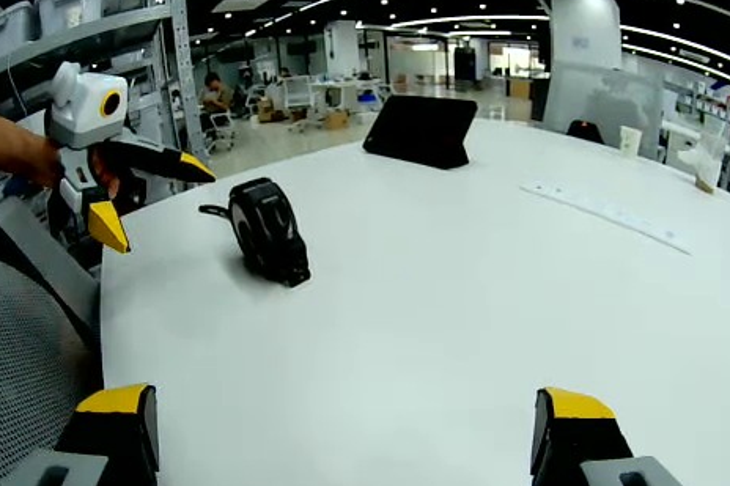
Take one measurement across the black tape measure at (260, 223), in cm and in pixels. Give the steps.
True size: about 11.4 cm
Opposite edges: (231, 189), (309, 278)
Size in pixels = sqrt((309 - 231)^2 + (278 - 189)^2) = 118 px
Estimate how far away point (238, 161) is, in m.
3.17
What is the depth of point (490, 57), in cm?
481.3
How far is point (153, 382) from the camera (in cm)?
19.5
